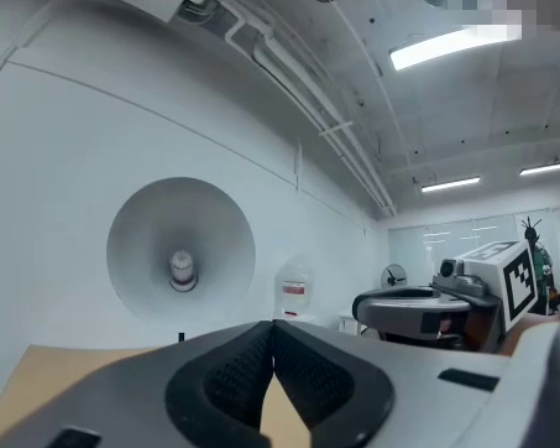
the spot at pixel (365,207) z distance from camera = 4.10 m
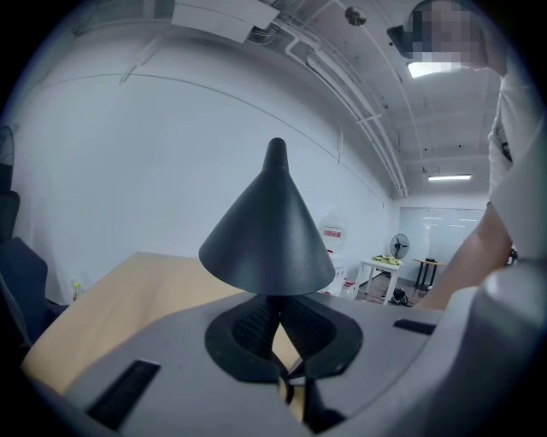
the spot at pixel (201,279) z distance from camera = 0.54 m
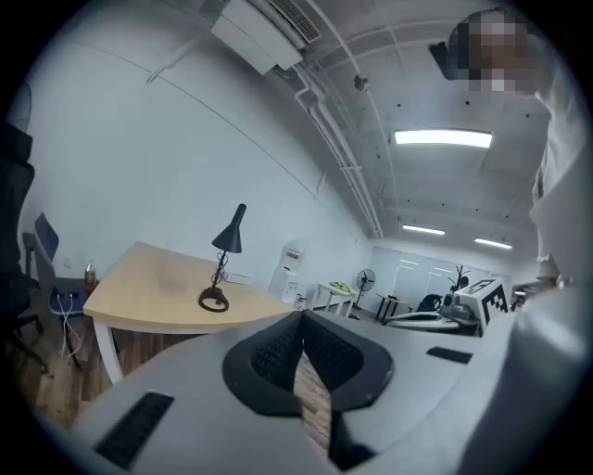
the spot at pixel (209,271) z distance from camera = 0.98 m
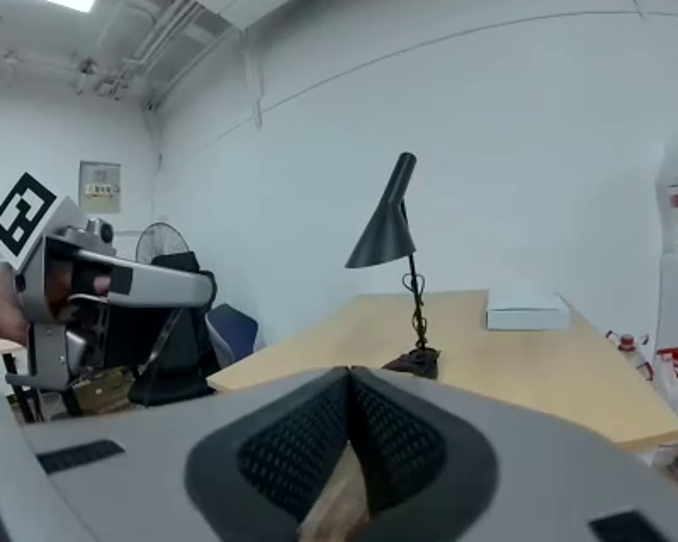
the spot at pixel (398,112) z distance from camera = 1.22 m
